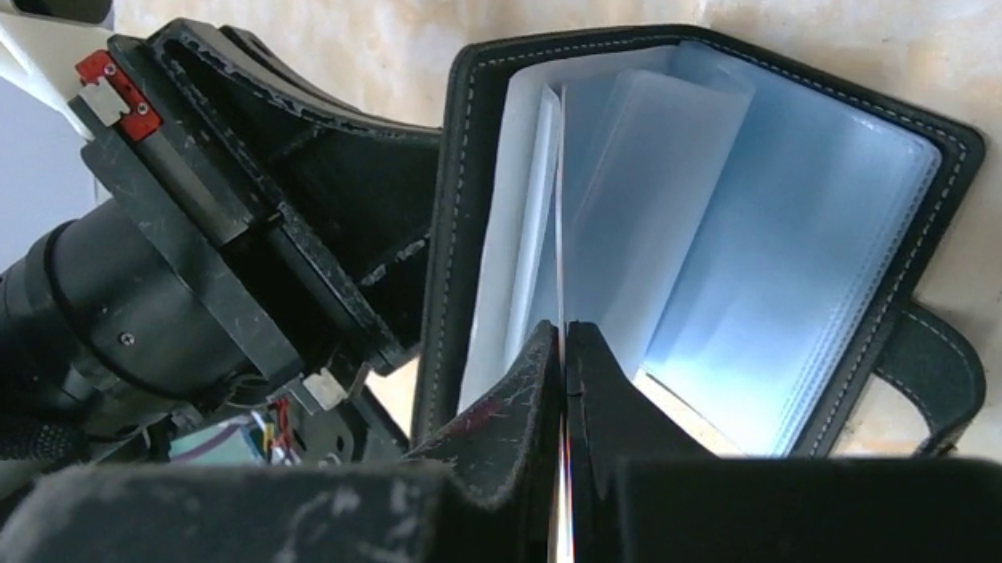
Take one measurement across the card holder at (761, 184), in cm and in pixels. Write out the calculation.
Physical span: about 10.7 cm
Opposite edges: (434, 226), (930, 250)
Span in the image = sqrt((930 - 434)^2 + (250 - 226)^2) = 497 px
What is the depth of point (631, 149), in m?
0.161
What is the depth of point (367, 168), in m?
0.180
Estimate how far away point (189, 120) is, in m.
0.157
